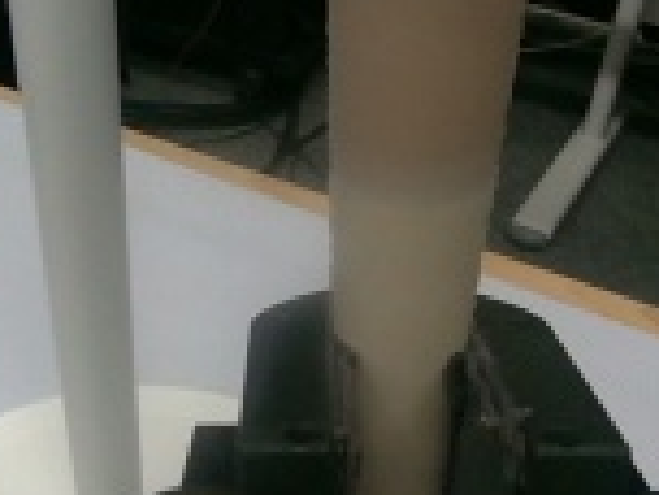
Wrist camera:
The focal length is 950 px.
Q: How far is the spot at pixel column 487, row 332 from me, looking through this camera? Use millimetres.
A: 94 millimetres.
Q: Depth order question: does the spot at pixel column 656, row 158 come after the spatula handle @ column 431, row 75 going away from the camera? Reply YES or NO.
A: YES.
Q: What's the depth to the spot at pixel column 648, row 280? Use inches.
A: 61 inches.
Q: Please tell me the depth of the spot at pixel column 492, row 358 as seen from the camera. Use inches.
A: 3 inches.
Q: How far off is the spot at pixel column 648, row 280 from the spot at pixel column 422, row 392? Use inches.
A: 60 inches.
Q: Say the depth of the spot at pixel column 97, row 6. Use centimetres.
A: 19 centimetres.
